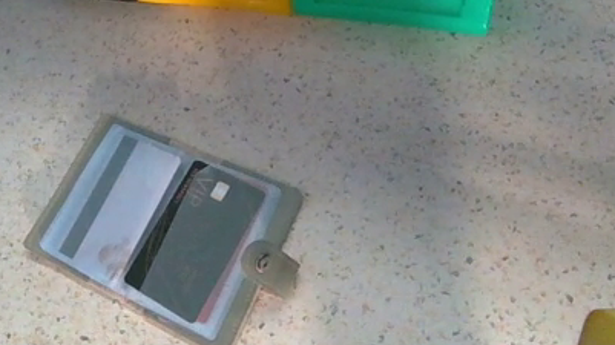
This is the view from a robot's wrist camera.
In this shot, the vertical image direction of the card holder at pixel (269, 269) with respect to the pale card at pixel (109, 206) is down.
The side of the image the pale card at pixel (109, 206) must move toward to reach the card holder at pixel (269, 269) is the right.
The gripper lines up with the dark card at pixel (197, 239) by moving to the left.
